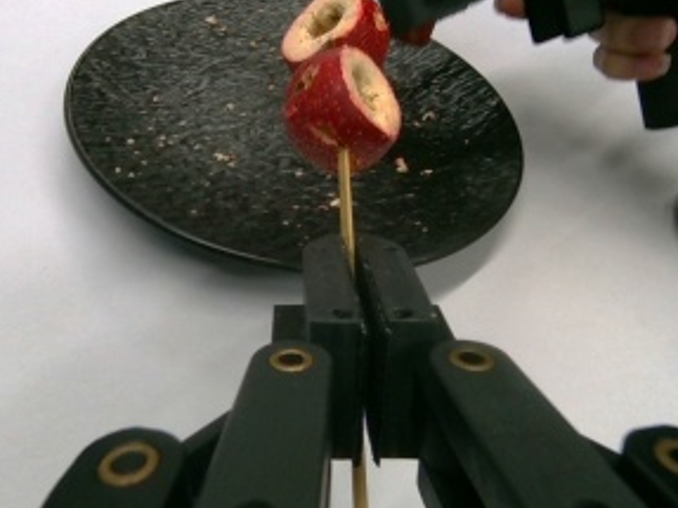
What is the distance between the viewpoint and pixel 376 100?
10.8 cm

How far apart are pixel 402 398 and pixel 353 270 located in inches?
1.11

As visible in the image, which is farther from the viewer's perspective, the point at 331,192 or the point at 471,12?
the point at 471,12

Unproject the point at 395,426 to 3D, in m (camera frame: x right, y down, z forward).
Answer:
(0.009, 0.027, 0.081)

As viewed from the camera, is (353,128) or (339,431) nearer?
(339,431)

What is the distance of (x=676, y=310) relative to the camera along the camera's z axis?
230mm

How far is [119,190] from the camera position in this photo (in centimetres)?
17.7

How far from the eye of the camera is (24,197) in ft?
0.641

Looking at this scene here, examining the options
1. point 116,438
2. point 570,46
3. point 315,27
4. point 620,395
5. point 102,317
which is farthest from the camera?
point 570,46

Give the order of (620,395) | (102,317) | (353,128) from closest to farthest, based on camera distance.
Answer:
1. (353,128)
2. (102,317)
3. (620,395)

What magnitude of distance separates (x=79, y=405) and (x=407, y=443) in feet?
0.374

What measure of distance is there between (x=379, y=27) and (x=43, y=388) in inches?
5.60

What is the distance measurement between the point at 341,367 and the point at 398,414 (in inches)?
0.45

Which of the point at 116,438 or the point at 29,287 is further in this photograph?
the point at 29,287

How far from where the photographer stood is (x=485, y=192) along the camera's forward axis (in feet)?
0.739

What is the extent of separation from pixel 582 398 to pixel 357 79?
0.148 metres

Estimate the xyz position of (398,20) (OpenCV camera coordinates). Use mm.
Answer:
(23, -94, 207)

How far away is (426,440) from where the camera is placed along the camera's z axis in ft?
0.253

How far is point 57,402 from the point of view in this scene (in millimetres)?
149

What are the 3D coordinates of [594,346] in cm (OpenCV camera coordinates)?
(9.9, 3.6, 20.8)

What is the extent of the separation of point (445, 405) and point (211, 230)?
5.06 inches

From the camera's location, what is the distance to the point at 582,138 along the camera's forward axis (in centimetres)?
30.6

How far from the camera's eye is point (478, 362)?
7.4 cm
